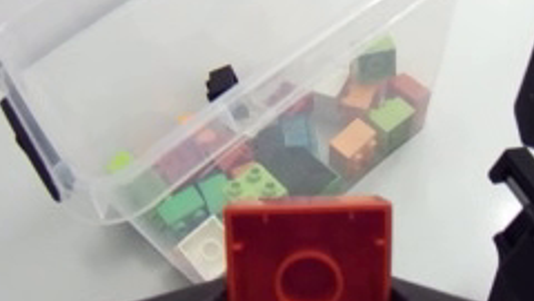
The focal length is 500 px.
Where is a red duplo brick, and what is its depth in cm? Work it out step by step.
Position in the image: (310, 279)
Edge pixels: (225, 279), (390, 279)
Size in pixels = 390 − 225 = 165 px
Real size ≈ 3.2 cm
Distance = focal length × real size ÷ size in pixels = 500 × 3.2 ÷ 165 = 9.7 cm
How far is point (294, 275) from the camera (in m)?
0.096
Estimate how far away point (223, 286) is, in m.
0.093
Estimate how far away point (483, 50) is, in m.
0.460
